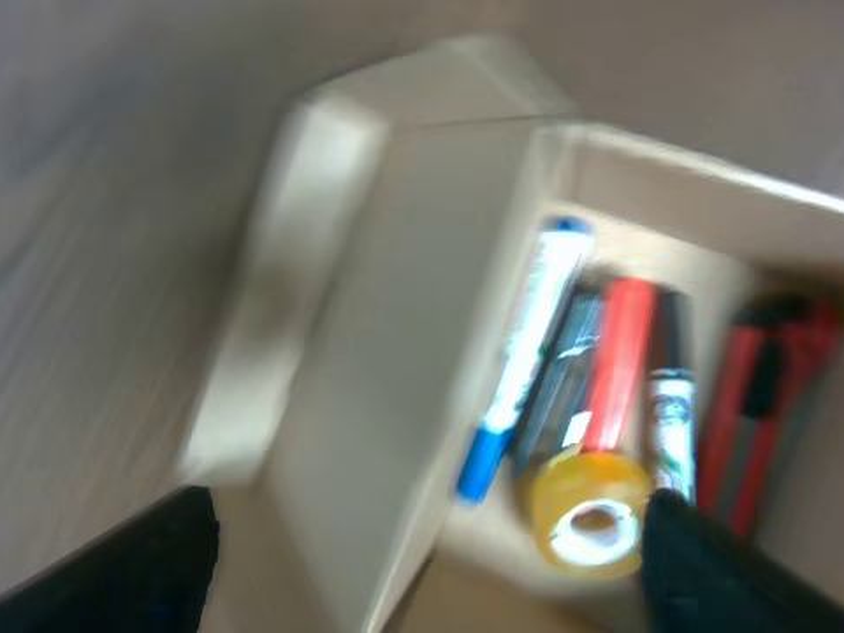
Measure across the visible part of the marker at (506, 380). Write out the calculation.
Actual span ≈ 14.0 cm
Edge pixels: (459, 493), (575, 218)
Span in pixels = √((575 - 459)² + (493 - 218)²) = 298 px
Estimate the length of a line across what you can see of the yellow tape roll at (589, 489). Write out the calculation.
Actual span ≈ 5.2 cm
Edge pixels: (578, 571), (598, 452)
Span in pixels = √((598 - 578)² + (571 - 452)²) = 121 px
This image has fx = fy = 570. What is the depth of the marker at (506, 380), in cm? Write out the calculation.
Depth = focal length × actual span / span in pixels = 570 × 14.0 / 298 = 26.8 cm
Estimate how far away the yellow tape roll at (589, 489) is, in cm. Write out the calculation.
Depth = focal length × actual span / span in pixels = 570 × 5.2 / 121 = 24.5 cm
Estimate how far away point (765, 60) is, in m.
0.259
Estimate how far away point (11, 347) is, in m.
0.337
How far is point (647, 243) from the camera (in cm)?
26.2
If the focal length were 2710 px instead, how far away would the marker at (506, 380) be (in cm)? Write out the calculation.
Depth = focal length × actual span / span in pixels = 2710 × 14.0 / 298 = 127.3 cm
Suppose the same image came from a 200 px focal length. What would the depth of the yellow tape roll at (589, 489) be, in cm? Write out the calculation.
Depth = focal length × actual span / span in pixels = 200 × 5.2 / 121 = 8.6 cm
